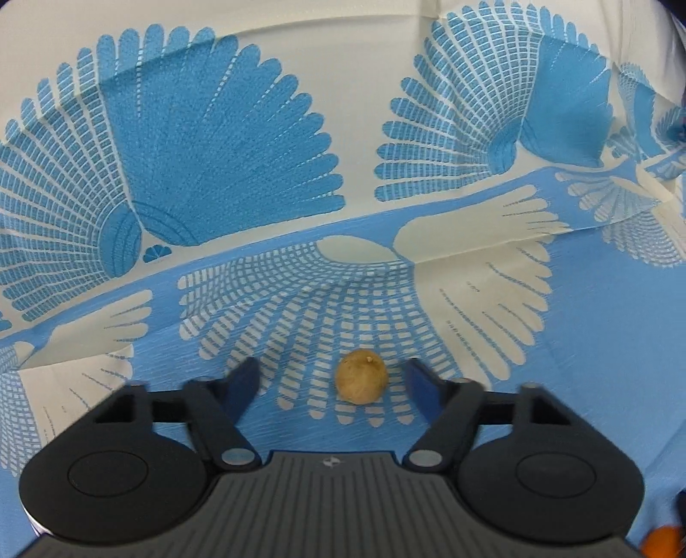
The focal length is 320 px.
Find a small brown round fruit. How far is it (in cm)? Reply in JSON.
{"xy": [360, 374], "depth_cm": 13.7}
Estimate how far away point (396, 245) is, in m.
0.185
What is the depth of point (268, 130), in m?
0.158
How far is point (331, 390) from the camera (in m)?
0.147
